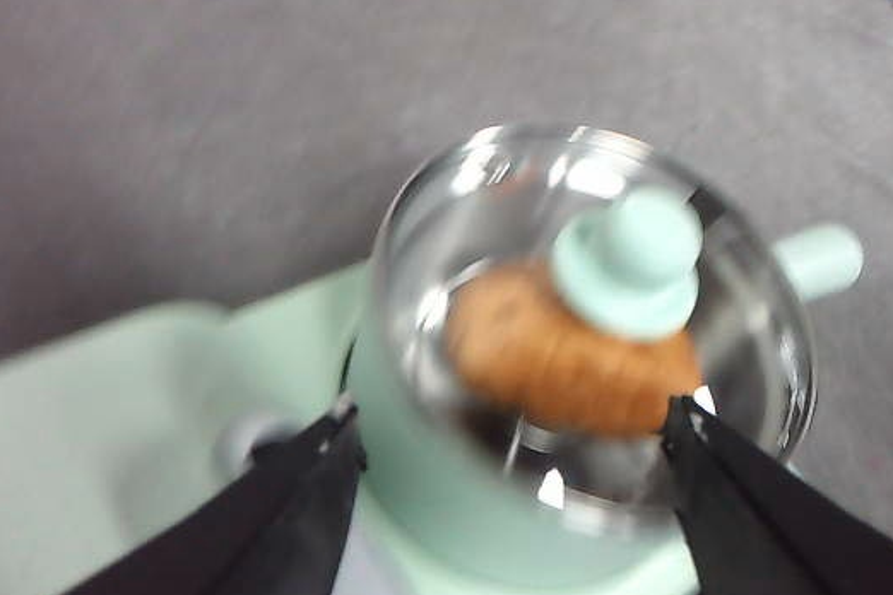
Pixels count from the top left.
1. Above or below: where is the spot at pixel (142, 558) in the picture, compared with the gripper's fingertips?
below
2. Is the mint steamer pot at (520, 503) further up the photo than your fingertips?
no
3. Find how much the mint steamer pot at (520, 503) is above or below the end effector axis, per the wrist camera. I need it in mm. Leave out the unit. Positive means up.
-76
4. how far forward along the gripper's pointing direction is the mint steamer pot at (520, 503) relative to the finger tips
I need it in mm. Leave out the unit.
74
